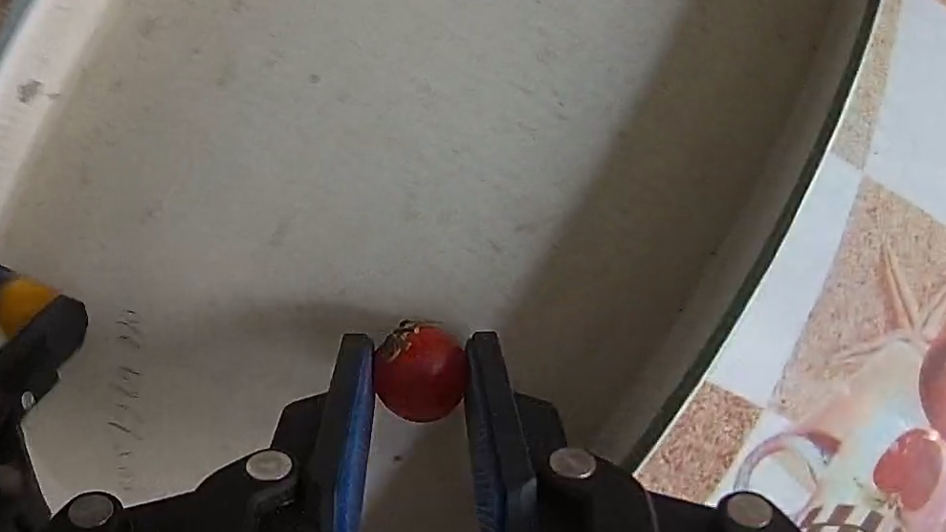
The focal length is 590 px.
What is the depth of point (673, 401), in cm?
9.7
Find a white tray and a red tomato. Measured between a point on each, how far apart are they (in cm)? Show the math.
White tray: at (851, 32), depth ≈ 9.9 cm
Red tomato: at (423, 373), depth ≈ 11.4 cm
Offset across the image ≈ 11.8 cm
Depth offset = 11.4 − 9.9 = 1.5 cm
Distance = √(offset across the image² + depth offset²) = √(11.8² + 1.5²) = 11.9 cm
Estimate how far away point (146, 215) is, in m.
0.160
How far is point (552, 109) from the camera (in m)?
0.134
